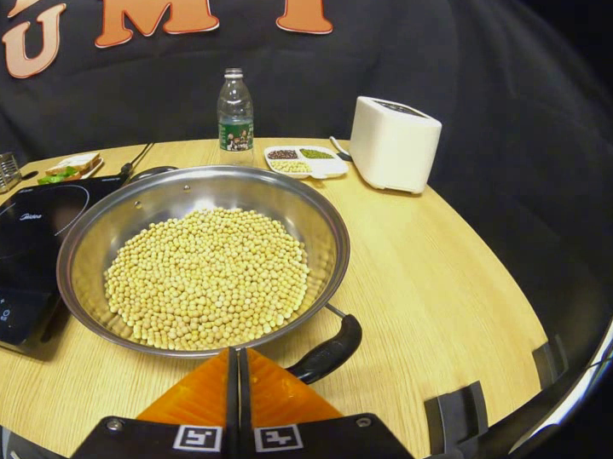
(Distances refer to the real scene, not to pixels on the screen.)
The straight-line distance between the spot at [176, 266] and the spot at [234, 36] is 0.68 metres.
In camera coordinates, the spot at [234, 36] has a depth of 0.53 metres.
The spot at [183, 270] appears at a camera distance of 0.24 metres.
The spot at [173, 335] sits 0.18 metres from the camera.
